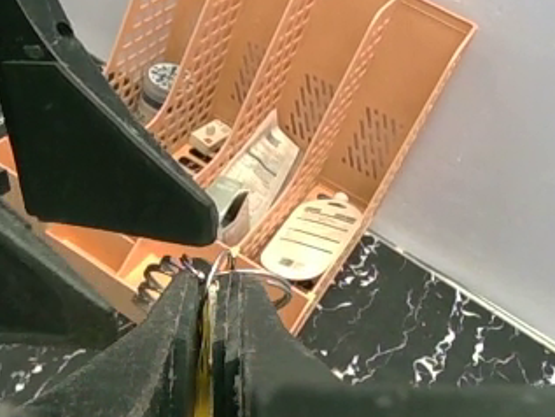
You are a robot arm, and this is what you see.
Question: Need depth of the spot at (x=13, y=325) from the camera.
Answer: About 16.9 cm.

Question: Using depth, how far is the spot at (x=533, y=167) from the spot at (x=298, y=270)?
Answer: About 27.3 cm.

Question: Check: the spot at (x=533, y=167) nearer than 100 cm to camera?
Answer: Yes.

